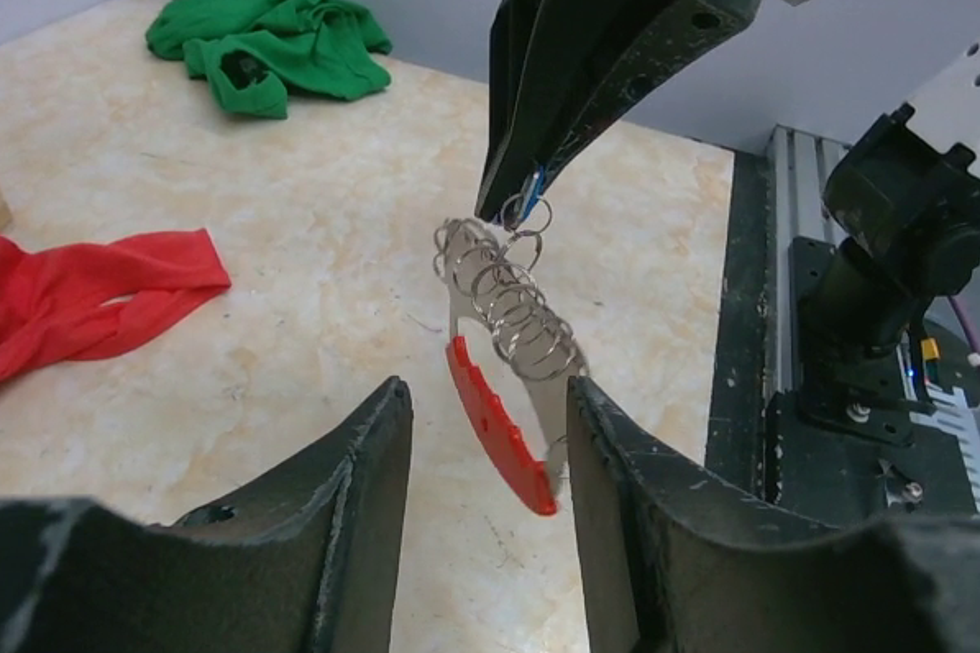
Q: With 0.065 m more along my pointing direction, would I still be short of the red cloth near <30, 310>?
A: Yes
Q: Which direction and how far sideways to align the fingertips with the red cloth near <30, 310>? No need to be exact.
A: Left: 10 in
